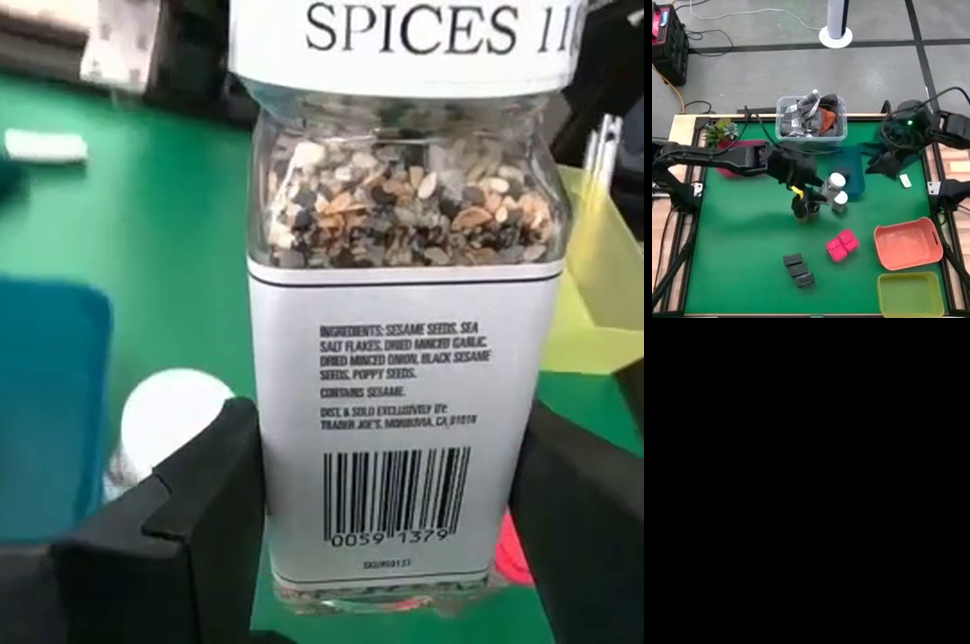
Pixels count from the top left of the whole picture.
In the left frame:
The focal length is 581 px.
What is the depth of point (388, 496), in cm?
9.0
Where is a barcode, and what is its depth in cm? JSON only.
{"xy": [392, 493], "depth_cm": 9.0}
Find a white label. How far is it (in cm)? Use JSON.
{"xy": [395, 278], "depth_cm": 7.2}
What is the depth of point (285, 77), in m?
0.062
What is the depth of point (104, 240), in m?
0.387
